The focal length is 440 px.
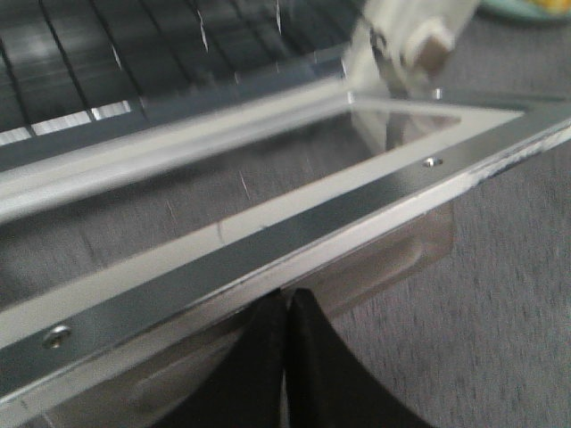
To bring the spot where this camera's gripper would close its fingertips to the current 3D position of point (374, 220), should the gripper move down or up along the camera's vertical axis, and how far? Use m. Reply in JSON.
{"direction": "up", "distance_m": 0.026}

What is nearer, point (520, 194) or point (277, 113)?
point (277, 113)

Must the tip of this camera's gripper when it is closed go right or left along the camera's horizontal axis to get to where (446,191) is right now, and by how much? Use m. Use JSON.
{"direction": "right", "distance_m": 0.048}

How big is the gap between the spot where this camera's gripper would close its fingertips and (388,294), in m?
0.15

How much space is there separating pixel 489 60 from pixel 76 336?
382 mm

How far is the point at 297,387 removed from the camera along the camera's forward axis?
8.1 cm

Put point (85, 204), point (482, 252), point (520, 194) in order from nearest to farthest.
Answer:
point (85, 204) → point (482, 252) → point (520, 194)

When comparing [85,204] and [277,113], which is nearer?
[85,204]

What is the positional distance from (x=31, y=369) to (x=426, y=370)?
20.3 centimetres

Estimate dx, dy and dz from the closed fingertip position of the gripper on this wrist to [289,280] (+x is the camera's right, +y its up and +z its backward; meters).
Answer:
(0.001, 0.012, 0.004)

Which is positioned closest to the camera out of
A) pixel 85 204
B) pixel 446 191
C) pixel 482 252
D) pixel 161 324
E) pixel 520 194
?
pixel 161 324

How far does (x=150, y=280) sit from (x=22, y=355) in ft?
0.10

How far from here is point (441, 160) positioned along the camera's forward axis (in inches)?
5.65

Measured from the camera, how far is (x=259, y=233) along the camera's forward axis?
124 mm

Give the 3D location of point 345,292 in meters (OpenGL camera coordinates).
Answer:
(0.020, -0.032, -0.147)

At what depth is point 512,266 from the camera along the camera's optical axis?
0.28 metres

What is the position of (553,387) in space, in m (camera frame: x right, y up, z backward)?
(0.146, -0.104, -0.242)

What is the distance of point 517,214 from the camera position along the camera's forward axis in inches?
11.75

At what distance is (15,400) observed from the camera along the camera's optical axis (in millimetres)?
85

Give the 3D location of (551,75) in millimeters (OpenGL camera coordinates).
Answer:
(224, 102, -374)

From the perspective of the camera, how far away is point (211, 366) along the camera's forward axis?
0.405 ft

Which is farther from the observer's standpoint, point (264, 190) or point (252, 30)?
point (252, 30)

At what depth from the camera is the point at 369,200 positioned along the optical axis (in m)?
0.13

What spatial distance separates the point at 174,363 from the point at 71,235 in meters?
0.16

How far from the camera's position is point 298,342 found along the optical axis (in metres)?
0.09

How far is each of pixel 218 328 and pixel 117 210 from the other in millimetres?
160

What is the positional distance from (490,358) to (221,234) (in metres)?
0.19
